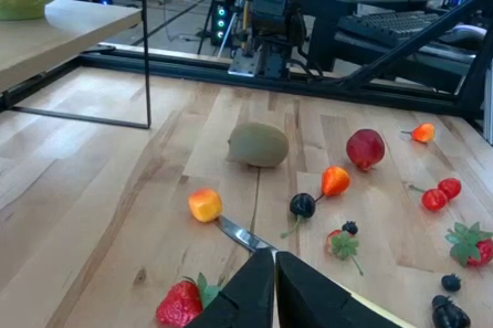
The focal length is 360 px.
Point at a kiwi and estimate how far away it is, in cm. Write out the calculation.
Pixel: (257, 139)
Edges: (229, 144), (287, 144)
Apparent span = 287 − 229 = 58 px
Physical span ≈ 7.0 cm
Distance from the camera = focal length × physical span ÷ apparent span = 360 × 7.0 ÷ 58 = 43.4 cm
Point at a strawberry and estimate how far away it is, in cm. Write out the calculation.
Pixel: (473, 243)
Edges: (468, 265), (470, 226)
Apparent span = √((470 − 468)² + (265 − 226)²) = 39 px
Physical span ≈ 3.5 cm
Distance from the camera = focal length × physical span ÷ apparent span = 360 × 3.5 ÷ 39 = 32.3 cm
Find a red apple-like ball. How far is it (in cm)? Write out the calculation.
Pixel: (365, 144)
Edges: (353, 161), (379, 134)
Apparent span = √((379 − 353)² + (161 − 134)²) = 37 px
Physical span ≈ 4.6 cm
Distance from the camera = focal length × physical span ÷ apparent span = 360 × 4.6 ÷ 37 = 44.8 cm
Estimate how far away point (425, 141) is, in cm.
55.1
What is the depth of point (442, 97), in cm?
68.1
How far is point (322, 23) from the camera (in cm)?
81.7
